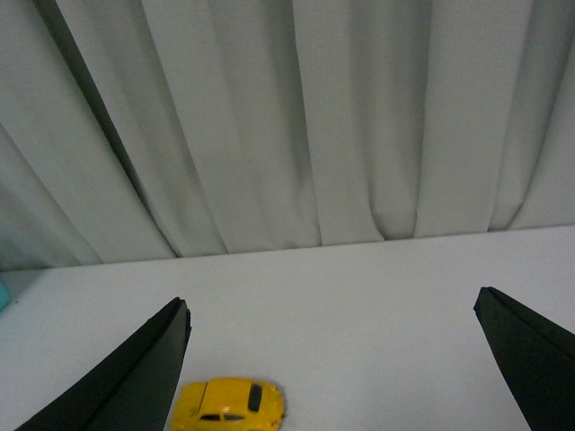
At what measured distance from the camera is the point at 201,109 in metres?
0.378

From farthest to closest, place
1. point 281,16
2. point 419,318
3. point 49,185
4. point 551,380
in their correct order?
point 49,185 → point 419,318 → point 281,16 → point 551,380

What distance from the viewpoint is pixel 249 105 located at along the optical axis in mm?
379

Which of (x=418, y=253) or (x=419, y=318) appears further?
(x=418, y=253)

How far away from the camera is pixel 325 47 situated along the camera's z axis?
324mm

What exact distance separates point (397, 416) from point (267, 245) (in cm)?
28.3

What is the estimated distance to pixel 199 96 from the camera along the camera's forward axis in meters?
0.369

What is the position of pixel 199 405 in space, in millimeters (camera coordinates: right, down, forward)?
(-79, 167, 320)

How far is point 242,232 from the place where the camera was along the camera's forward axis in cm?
50.7

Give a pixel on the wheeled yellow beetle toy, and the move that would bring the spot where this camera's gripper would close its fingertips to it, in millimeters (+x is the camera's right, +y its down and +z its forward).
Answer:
(228,404), offset (-59, 139, 210)

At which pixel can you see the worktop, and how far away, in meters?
[414, 270], 0.456 meters

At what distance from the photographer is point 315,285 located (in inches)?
18.31

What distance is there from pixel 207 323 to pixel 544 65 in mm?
457

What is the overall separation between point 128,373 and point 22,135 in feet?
1.527

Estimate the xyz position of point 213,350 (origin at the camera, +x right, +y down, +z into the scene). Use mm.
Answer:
(-85, 150, 409)

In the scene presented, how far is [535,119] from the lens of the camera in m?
0.376

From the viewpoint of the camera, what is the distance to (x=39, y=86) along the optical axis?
380mm

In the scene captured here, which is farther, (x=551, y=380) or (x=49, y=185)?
(x=49, y=185)

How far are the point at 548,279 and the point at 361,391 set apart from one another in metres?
0.259
